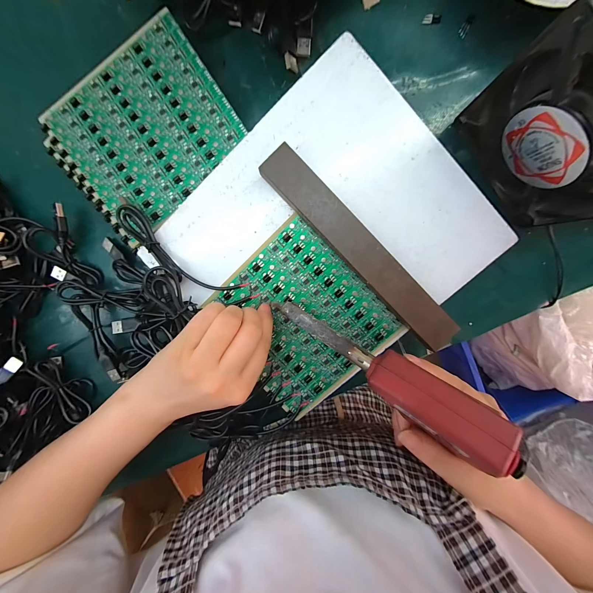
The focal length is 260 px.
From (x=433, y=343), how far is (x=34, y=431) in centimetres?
41.0

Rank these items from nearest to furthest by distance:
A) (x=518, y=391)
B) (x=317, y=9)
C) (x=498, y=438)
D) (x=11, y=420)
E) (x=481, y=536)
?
(x=498, y=438) < (x=481, y=536) < (x=317, y=9) < (x=11, y=420) < (x=518, y=391)

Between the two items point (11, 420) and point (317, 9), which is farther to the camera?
point (11, 420)

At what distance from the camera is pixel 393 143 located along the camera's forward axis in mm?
215

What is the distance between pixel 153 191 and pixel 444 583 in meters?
0.366

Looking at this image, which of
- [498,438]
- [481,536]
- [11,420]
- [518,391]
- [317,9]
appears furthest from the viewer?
[518,391]

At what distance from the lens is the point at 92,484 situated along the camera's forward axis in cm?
21.4

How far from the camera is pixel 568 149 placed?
17.0 cm

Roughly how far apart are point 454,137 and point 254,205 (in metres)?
0.199

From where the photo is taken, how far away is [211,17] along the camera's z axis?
9.25 inches

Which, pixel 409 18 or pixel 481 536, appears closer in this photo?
pixel 481 536

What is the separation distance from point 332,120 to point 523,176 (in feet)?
0.529

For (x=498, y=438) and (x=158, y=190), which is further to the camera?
(x=158, y=190)

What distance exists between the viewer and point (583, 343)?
615 millimetres

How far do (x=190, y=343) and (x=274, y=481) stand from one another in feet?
0.393

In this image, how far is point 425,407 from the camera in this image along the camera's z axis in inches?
5.98

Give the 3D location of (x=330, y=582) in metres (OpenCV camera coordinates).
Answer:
(0.022, 0.184, 0.168)

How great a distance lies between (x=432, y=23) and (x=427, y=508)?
0.396m

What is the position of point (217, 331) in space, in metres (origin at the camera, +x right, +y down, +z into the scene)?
(-0.054, 0.024, 0.180)

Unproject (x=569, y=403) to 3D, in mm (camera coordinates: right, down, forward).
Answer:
(791, 310, 756)

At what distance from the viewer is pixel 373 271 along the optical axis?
0.214 metres

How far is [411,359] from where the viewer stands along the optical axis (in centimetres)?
17.7

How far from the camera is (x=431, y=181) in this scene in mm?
217
